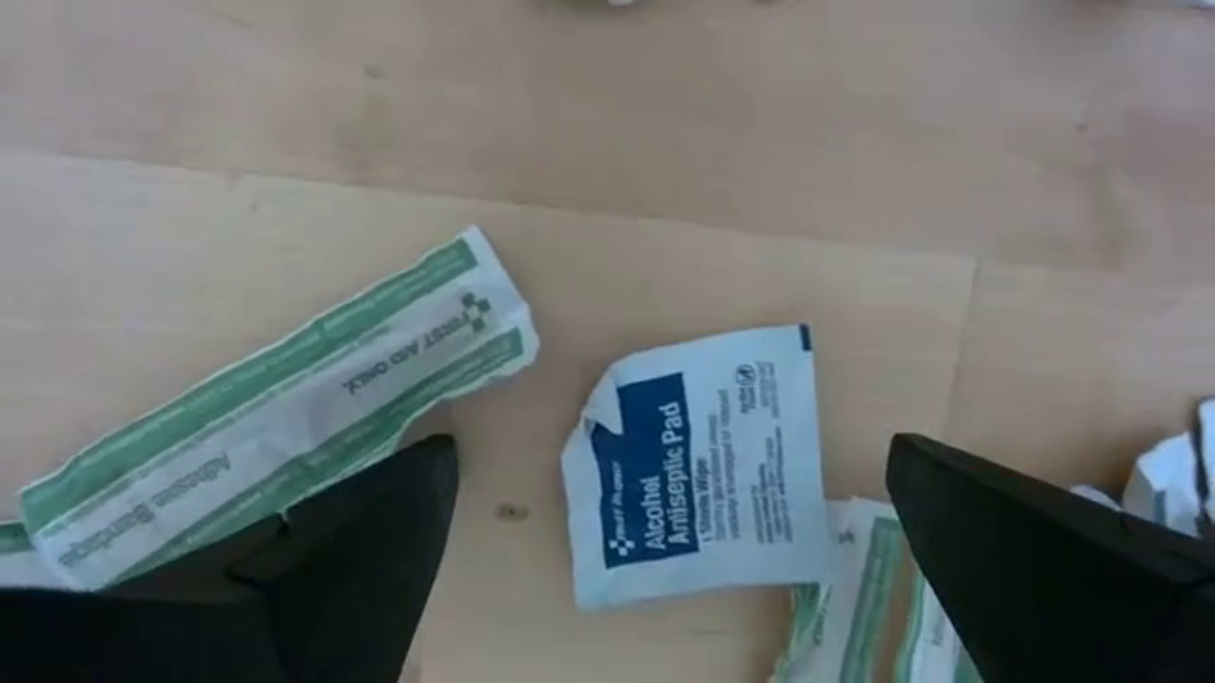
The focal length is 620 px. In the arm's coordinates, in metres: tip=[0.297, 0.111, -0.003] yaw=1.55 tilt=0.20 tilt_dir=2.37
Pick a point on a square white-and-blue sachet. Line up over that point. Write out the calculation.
Square white-and-blue sachet: pixel (701, 465)
Spot straight below the gripper: (665, 449)
Error right in the picture: about 0.006 m
Error up in the picture: about -0.004 m
Picture right, in the arm's axes = (cos(yaw), sin(yaw)) = (cos(1.55), sin(1.55)) = (0.021, 1.000)
Picture up, in the arm's axes = (-sin(yaw), cos(yaw)) = (-1.000, 0.021)
Move = error right * picture right + error up * picture up = 0.006 * (0.021, 1.000) + (-0.004) * (-1.000, 0.021) = (0.004, 0.006) m
New position = tip + move = (0.297, 0.111) + (0.004, 0.006) = (0.301, 0.117) m
Distance to move = sqrt(0.004^2 + 0.006^2) = 0.007 m
Lined up to begin with (within 0.02 m)? 0.007 < 0.02, so yes
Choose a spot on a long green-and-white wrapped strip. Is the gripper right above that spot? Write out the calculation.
Long green-and-white wrapped strip: pixel (285, 427)
Spot straight below the gripper: (665, 449)
Error right in the picture: about -0.065 m
Error up in the picture: about 0.008 m
Picture right, in the arm's axes = (cos(yaw), sin(yaw)) = (cos(1.55), sin(1.55)) = (0.021, 1.000)
Picture up, in the arm's axes = (-sin(yaw), cos(yaw)) = (-1.000, 0.021)
Move = error right * picture right + error up * picture up = -0.065 * (0.021, 1.000) + 0.008 * (-1.000, 0.021) = (-0.009, -0.065) m
New position = tip + move = (0.297, 0.111) + (-0.009, -0.065) = (0.288, 0.046) m
Distance to move = sqrt((-0.009)^2 + (-0.065)^2) = 0.066 m
Lined up (within 0.02 m)? 0.066 >= 0.02, so no
